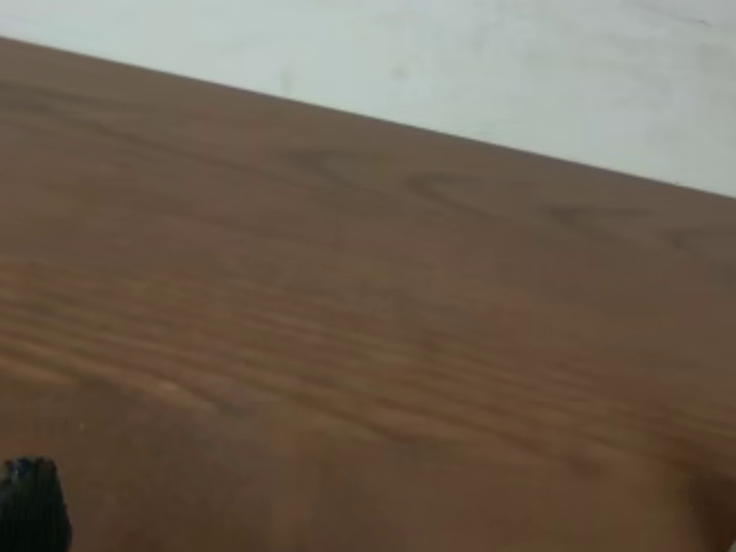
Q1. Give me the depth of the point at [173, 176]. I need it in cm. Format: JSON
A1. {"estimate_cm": 49}

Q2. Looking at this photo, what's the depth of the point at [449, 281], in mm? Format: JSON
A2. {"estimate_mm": 454}

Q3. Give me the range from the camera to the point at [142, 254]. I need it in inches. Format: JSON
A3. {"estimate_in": 16}

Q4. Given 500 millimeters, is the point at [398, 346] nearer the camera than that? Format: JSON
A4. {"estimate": true}

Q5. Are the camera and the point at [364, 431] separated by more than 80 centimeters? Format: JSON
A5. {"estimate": false}

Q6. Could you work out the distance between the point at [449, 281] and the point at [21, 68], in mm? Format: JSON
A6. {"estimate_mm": 381}

